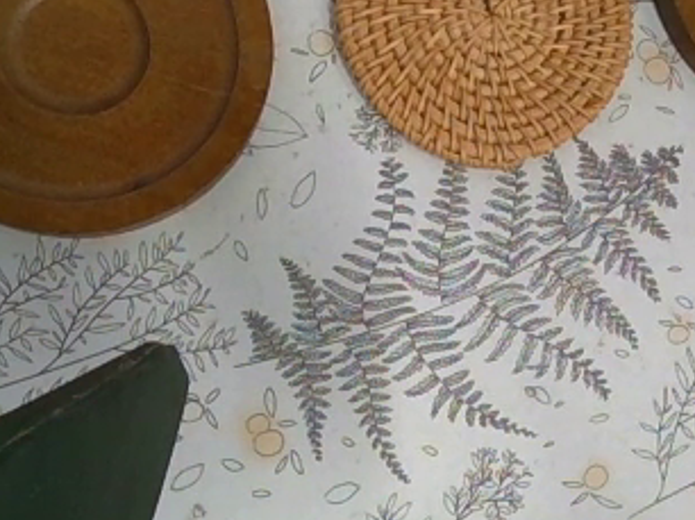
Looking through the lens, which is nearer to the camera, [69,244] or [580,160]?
[69,244]

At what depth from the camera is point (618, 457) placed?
0.283 m

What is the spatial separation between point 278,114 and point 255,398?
8.5 cm

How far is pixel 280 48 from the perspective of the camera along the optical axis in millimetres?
272

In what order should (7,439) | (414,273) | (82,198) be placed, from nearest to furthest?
(7,439) → (82,198) → (414,273)

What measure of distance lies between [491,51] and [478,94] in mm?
15

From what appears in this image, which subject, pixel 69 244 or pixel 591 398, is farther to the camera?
pixel 591 398

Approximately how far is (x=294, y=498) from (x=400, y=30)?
5.71 inches

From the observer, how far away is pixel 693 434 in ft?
0.942

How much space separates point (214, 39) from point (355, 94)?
4.5cm

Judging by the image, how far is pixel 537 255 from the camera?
28.2 centimetres

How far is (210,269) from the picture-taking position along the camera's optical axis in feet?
0.873

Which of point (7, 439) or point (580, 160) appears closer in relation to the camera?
point (7, 439)

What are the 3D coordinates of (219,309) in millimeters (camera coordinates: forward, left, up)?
(266, 37, -15)

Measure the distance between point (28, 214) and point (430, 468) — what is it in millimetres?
137

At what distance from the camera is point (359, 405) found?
27.1 cm

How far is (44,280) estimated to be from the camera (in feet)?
0.849

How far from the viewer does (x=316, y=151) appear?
10.73 inches

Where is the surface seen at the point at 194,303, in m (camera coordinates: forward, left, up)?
(0.265, 0.044, -0.012)

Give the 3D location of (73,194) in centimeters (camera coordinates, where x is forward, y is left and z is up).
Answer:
(25.3, 7.4, 1.8)

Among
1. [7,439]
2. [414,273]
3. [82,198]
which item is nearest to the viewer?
[7,439]

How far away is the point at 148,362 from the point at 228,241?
128 millimetres

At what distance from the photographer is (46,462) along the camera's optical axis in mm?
107
